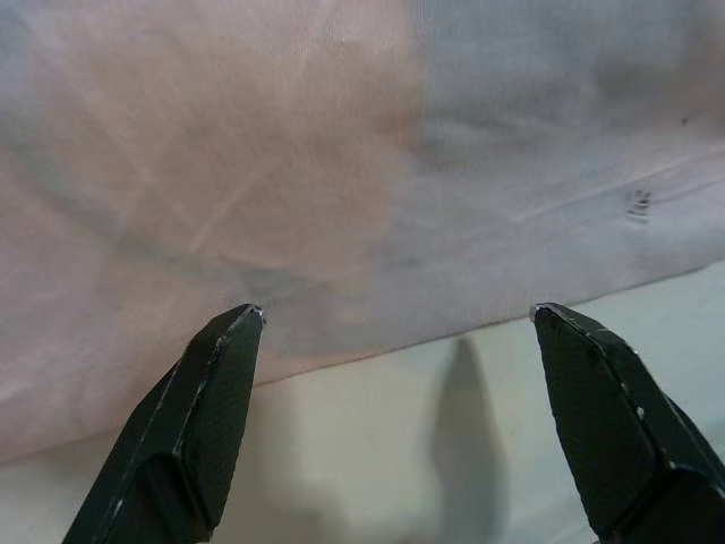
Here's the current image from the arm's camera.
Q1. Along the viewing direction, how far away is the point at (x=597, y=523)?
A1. roughly 78 millimetres

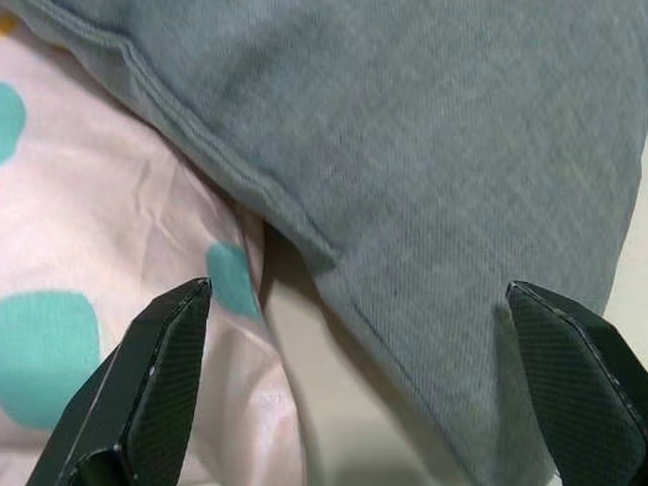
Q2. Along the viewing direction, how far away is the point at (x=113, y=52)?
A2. roughly 153 millimetres

